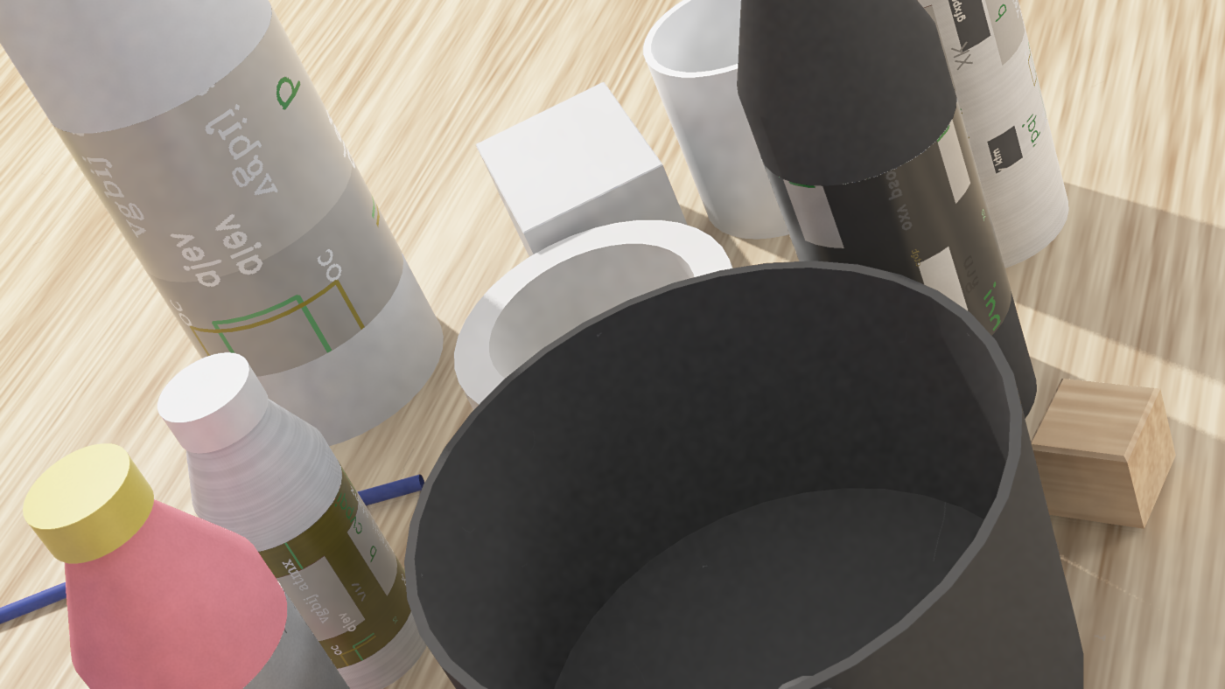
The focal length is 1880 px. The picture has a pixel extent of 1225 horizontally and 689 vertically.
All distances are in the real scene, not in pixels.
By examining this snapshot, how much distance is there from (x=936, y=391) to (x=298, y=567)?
0.201m

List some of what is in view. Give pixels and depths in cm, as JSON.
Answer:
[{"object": "block", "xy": [1103, 451], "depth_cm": 54.2}]

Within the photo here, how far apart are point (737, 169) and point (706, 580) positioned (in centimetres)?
18.2

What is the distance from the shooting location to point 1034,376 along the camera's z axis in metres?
0.615

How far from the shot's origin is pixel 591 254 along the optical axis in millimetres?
679

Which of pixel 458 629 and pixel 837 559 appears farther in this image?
pixel 837 559

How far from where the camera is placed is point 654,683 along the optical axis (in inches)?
22.48

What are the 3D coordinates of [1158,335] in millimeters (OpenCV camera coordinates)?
(178, -3, 615)

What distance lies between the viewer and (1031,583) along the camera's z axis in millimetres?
470

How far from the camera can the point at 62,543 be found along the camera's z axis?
0.472 m

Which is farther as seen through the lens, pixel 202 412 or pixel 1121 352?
pixel 1121 352

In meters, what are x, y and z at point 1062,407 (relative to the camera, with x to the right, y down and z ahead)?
(0.134, 0.019, 0.561)

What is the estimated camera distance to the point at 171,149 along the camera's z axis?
2.104ft

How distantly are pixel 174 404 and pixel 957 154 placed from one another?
9.56 inches

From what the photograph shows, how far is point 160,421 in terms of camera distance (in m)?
0.780

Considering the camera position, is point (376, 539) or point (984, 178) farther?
point (984, 178)

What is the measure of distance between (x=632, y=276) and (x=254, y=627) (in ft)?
0.771

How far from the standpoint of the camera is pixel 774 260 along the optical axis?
0.717 meters
